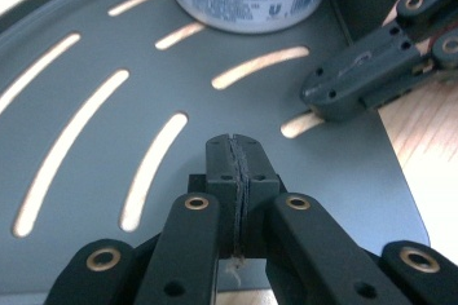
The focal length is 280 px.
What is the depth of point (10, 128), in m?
0.126
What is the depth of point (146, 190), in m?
0.113
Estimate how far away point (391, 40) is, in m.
0.098
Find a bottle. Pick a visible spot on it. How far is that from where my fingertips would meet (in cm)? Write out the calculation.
Where the fingertips would meet: pixel (228, 168), depth ≈ 11.4 cm
Bottle: pixel (237, 13), depth ≈ 14.1 cm
Ahead = object depth - fingertip depth = 14.1 - 11.4 = 2.7 cm
Right of the fingertips ≈ 0.7 cm
Down from the fingertips ≈ -7.6 cm
Total distance = √(ahead² + right² + down²) = √(2.7² + 0.7² + (-7.6)²) = 8.1 cm
